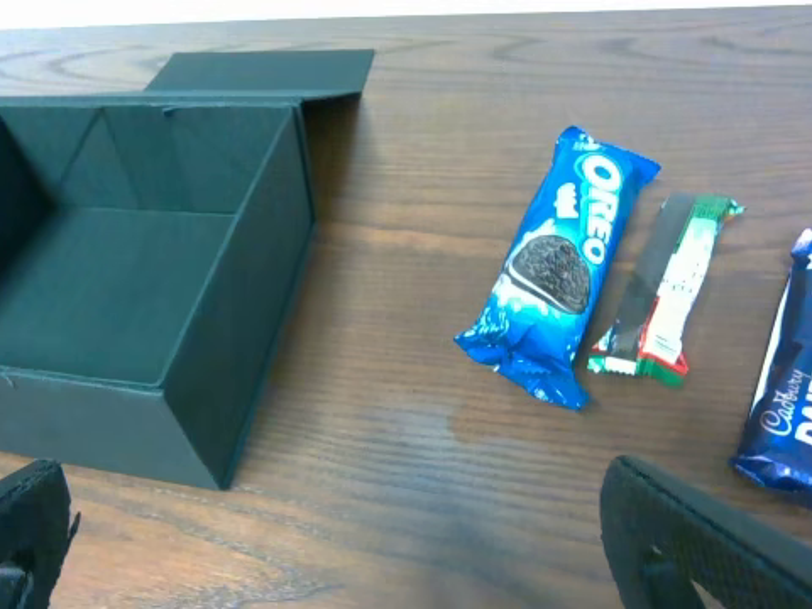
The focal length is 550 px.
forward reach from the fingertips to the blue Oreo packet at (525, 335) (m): 0.13
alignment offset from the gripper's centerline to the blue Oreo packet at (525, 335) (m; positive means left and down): (-0.08, 0.04)
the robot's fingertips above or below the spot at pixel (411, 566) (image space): above
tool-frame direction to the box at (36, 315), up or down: down
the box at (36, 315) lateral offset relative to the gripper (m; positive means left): 0.17
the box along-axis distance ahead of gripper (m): 0.21
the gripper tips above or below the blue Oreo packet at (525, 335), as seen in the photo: below
